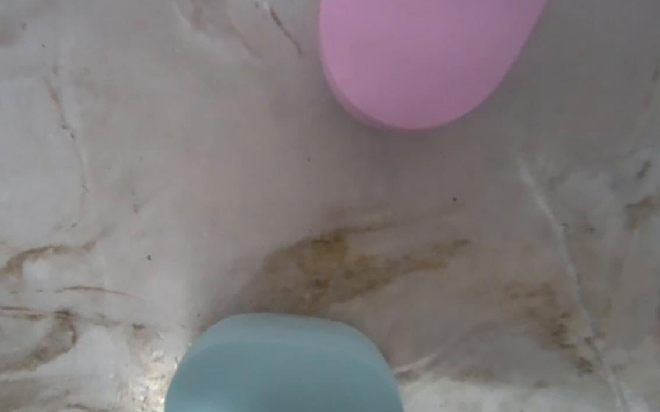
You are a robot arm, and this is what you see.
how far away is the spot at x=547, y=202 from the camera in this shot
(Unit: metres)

Its depth is about 0.111 m.

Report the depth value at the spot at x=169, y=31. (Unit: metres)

Roughly 0.103 m from the viewpoint.

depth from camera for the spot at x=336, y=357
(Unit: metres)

Roughly 0.088 m.

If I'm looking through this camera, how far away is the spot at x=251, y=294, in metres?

I'd estimate 0.110 m.

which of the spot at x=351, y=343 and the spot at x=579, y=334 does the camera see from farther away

That would be the spot at x=579, y=334.

